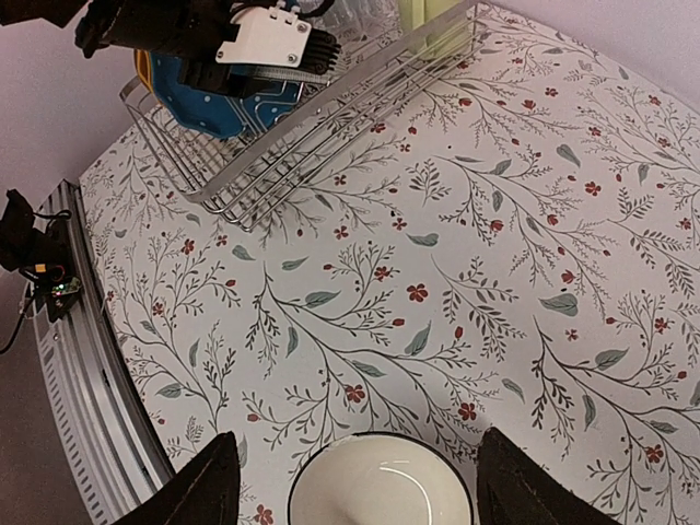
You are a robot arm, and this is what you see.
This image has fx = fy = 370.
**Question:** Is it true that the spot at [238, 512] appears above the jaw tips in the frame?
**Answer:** No.

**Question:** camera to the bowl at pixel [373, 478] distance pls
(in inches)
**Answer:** Close to 9.7 inches.

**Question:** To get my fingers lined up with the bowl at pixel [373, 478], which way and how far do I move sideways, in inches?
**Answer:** It comes to 0.6 inches to the right.

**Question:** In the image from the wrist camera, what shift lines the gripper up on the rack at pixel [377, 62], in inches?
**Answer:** Shift 0.9 inches to the right and 4.6 inches up.

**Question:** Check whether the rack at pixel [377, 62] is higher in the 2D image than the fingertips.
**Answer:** Yes.

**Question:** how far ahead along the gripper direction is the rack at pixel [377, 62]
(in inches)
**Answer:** 10.7 inches forward.

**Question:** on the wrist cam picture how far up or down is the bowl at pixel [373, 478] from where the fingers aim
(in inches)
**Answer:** Go 6.5 inches down.

